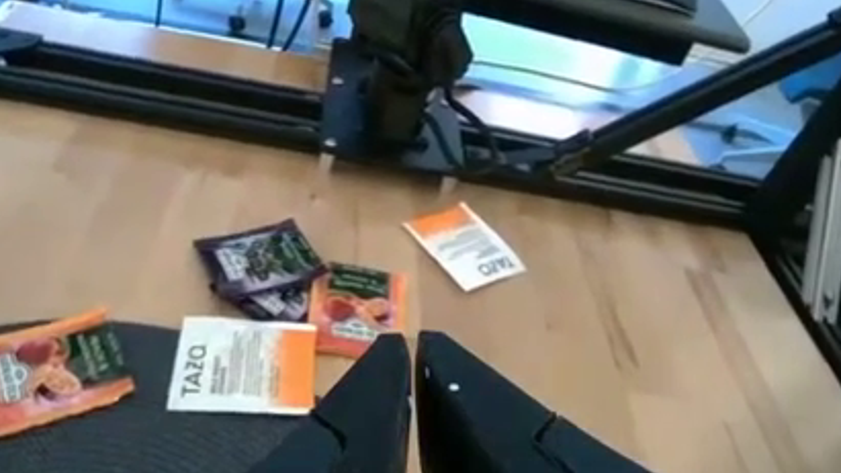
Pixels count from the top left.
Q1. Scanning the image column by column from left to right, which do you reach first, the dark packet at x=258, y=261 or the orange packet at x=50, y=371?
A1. The orange packet.

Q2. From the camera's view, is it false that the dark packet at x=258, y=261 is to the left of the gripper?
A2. No.

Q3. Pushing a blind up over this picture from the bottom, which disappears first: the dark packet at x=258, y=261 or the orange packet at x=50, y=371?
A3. The orange packet.

